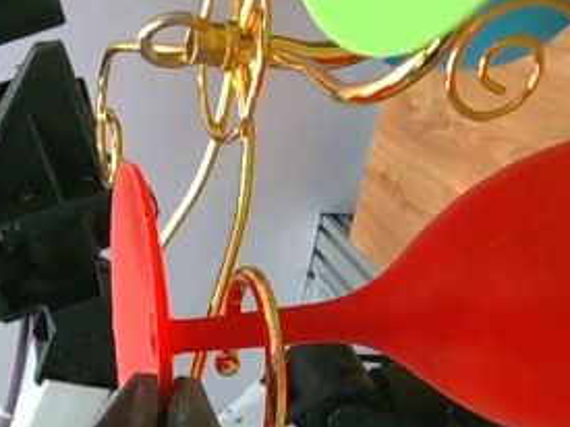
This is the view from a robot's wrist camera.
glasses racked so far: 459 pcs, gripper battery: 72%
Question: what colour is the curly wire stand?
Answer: gold

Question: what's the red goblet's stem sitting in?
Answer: a curled loop of the metal rack

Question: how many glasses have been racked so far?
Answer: 459 pcs

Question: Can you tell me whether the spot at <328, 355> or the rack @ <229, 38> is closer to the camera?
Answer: The rack @ <229, 38>.

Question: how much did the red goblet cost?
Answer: can't tell from the photo

